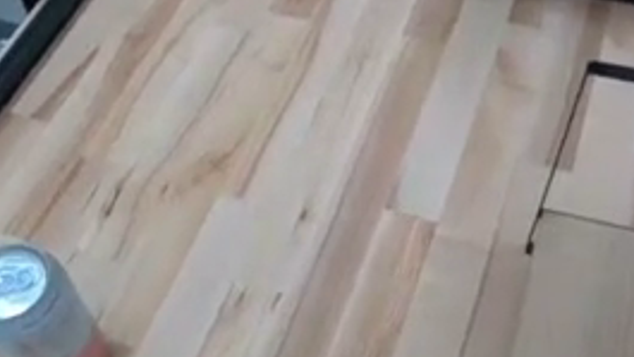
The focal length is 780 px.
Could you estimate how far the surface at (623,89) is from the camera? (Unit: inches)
approx. 27.8 inches
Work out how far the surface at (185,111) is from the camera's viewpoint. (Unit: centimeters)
approx. 70.2 centimeters
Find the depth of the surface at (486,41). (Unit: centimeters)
approx. 75.0 centimeters
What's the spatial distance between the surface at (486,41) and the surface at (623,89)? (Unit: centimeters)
approx. 12.9 centimeters
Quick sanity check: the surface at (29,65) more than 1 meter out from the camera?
no
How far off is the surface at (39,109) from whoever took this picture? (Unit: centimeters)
approx. 70.7 centimeters
